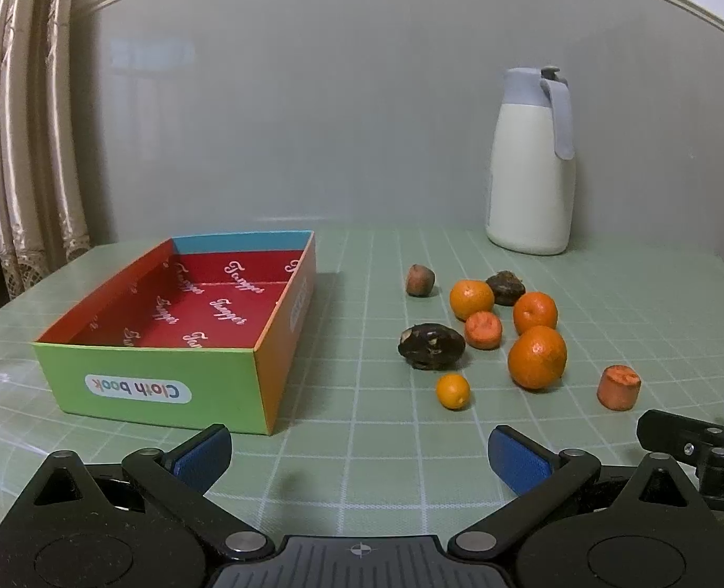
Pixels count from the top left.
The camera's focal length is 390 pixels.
The camera is separated from point (34, 361) by 0.290 metres.
From the lens, point (318, 461) is about 0.202 metres away.
The estimated depth of point (509, 65) from the camera is 0.517 metres.
In the real scene, point (282, 256) and point (318, 461) are separated by 0.251 metres, point to point.
The distance separating point (462, 433) and point (509, 65) is roughly 0.568 metres.
From the look of it, point (462, 433) is 0.219 metres from the camera.
The estimated depth of point (282, 256) from the camera is 0.408 metres.
